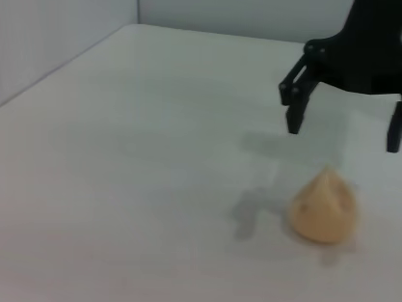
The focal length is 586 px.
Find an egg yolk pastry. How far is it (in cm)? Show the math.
Position in the image: (323, 208)
Opposite edges: (302, 237), (351, 187)
Apparent span = √((351 - 302)² + (237 - 187)²) = 70 px
Real span ≈ 5.6 cm
Depth = focal length · real span / apparent span = 586 · 5.6 / 70 = 46.9 cm
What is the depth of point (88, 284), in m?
0.409
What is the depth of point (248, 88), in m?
0.758
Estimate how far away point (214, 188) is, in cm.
53.1
